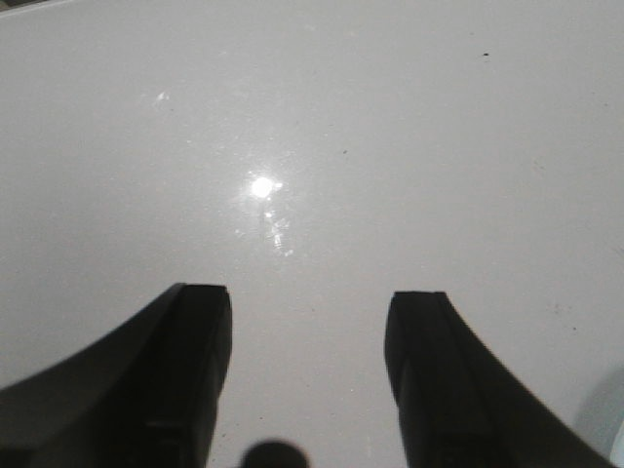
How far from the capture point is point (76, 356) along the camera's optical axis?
8.2 centimetres

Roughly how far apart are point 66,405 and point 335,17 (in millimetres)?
470

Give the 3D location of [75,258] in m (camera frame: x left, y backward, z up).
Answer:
(0.204, -0.414, -0.040)

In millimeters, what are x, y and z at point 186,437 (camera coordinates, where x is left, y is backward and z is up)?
(20, -77, -36)

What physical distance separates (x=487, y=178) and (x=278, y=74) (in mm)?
216

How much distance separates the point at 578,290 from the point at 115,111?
0.433 meters

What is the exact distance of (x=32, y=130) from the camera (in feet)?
1.512

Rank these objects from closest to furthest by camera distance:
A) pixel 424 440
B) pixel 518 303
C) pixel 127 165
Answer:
pixel 424 440 → pixel 518 303 → pixel 127 165

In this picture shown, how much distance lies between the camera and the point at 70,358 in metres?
0.081

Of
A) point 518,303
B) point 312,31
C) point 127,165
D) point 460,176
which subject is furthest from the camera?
point 312,31

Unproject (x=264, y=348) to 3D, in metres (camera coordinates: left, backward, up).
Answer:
(0.038, -0.377, -0.107)

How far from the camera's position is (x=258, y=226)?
411 millimetres

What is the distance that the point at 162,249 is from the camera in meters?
0.411

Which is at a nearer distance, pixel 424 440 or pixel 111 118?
pixel 424 440

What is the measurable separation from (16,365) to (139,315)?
0.368 m

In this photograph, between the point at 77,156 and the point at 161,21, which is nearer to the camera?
the point at 77,156

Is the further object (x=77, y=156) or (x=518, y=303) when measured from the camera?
(x=77, y=156)

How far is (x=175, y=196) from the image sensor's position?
0.426m

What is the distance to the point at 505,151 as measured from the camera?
416 millimetres

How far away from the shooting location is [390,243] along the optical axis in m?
0.397

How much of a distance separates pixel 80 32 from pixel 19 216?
0.661 ft

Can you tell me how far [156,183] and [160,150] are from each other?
1.31 inches

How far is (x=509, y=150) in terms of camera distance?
0.416 metres
